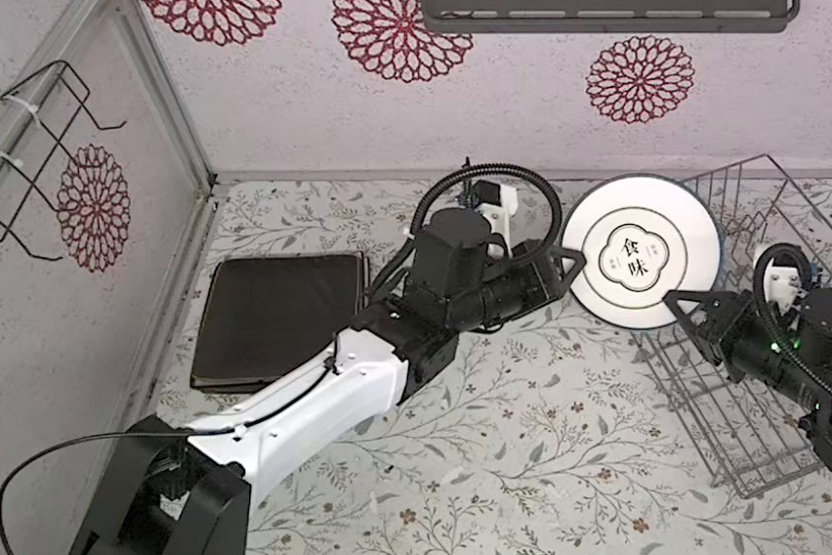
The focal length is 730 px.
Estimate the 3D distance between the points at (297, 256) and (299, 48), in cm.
31.5
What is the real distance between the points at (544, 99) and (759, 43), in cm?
33.8
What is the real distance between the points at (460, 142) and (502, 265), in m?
0.539
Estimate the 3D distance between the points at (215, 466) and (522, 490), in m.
0.504
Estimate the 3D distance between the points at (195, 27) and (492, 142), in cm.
48.2
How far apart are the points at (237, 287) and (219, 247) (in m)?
0.150
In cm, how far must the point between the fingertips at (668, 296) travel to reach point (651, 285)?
2.1
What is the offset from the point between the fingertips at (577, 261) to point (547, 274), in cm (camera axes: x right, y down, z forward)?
-3.7, 1.1, -7.1
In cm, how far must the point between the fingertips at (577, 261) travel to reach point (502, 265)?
11.6
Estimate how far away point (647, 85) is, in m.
1.160
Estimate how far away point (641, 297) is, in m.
0.805
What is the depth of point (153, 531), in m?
0.467
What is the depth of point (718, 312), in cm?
73.8
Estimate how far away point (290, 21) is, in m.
1.048
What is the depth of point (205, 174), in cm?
124.6
